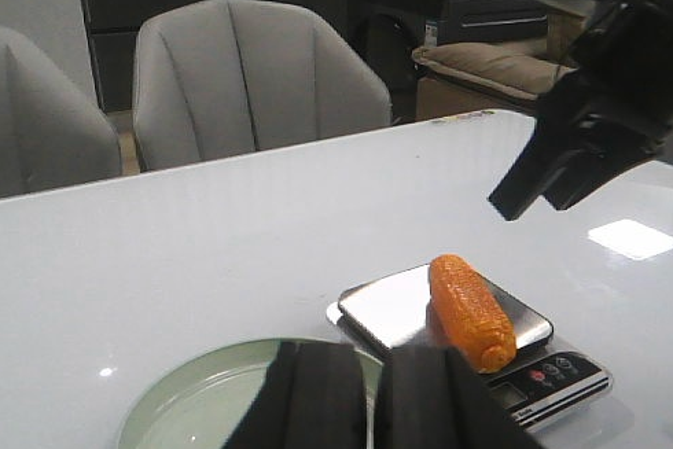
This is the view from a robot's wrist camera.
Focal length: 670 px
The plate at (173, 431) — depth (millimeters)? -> 460
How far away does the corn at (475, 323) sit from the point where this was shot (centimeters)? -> 47.1
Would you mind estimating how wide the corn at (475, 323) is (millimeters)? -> 43
